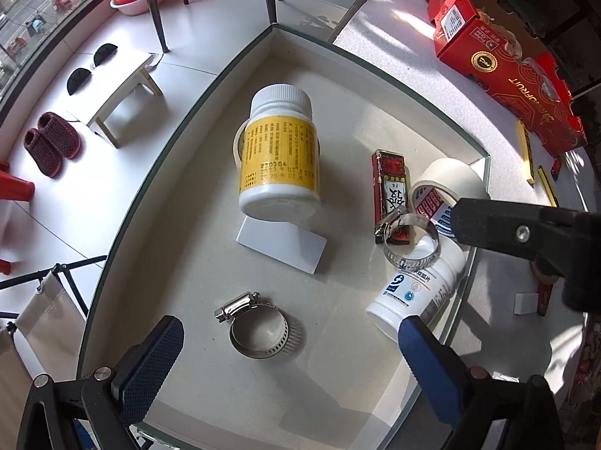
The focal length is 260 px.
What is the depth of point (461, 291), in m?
0.144
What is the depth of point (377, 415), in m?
0.155
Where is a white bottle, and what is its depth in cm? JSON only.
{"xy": [418, 289], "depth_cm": 13.2}
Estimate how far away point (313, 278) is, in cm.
15.9
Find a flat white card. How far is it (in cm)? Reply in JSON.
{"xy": [282, 246], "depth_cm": 14.7}
